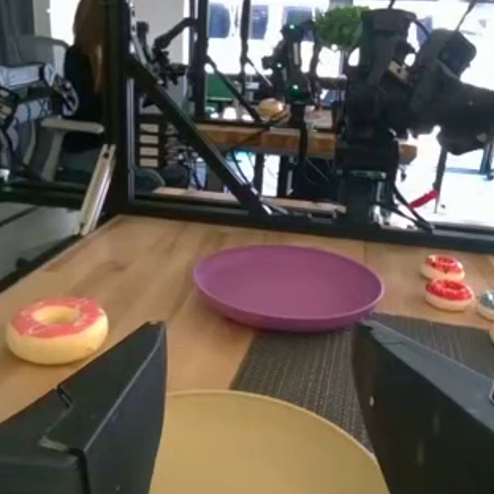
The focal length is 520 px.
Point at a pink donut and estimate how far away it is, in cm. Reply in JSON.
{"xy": [56, 330], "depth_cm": 42.0}
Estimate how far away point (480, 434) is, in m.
0.065
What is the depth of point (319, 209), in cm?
78.6
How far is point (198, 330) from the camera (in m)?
0.480
